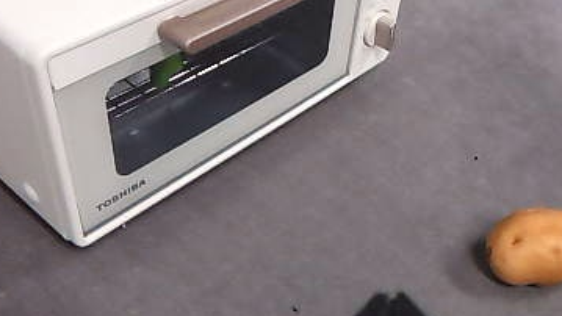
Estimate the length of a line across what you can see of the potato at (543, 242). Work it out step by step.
Physical size ~ 6.0 cm
Edge pixels: (543, 208), (543, 283)
Apparent size = 283 - 208 = 75 px
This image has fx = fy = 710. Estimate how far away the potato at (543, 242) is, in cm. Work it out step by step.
Depth = focal length * physical size / apparent size = 710 * 6.0 / 75 = 56.8 cm
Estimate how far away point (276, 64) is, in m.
0.587
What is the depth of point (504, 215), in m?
0.645
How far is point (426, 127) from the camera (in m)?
0.708
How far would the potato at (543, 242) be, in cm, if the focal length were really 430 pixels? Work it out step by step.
Depth = focal length * physical size / apparent size = 430 * 6.0 / 75 = 34.4 cm
